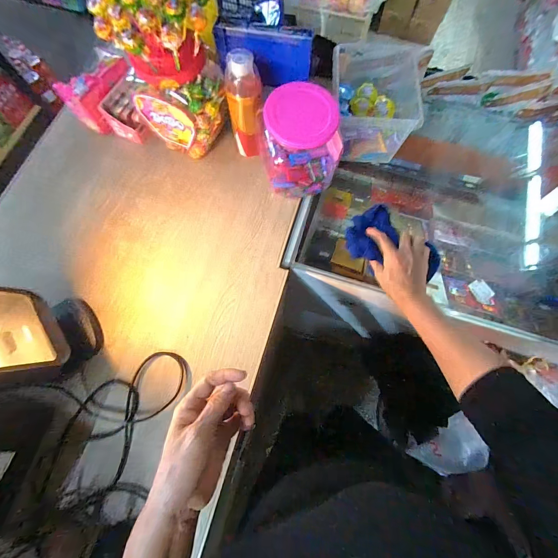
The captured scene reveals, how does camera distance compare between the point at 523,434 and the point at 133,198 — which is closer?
the point at 523,434

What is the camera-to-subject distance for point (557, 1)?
1.746 m

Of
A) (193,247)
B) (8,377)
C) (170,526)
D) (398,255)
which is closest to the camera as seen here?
(170,526)

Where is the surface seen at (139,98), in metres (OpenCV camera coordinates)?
(-0.252, -0.327, 0.518)

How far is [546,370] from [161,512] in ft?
2.376

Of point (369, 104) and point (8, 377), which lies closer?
point (8, 377)

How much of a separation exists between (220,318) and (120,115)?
0.459 m

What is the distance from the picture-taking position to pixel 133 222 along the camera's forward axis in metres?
0.584

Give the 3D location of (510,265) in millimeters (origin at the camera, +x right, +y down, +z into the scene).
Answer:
(497, -28, 616)

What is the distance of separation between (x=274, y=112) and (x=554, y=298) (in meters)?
0.603

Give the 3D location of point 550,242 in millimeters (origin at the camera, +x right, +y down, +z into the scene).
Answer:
(554, -75, 585)

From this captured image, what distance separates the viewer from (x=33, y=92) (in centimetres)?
164.4

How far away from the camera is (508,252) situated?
633 millimetres

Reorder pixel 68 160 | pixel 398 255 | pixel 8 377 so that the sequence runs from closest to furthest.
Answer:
1. pixel 8 377
2. pixel 398 255
3. pixel 68 160

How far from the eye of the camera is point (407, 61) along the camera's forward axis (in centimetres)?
63.7

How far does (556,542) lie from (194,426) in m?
0.373

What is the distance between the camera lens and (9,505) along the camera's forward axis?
0.402 m

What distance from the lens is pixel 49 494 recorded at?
0.438 meters

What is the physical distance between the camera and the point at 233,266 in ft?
1.811

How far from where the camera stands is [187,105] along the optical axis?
49.8 cm

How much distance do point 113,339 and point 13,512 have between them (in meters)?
0.258

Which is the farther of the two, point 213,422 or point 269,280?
point 269,280

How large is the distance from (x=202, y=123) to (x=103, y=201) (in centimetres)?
27.2
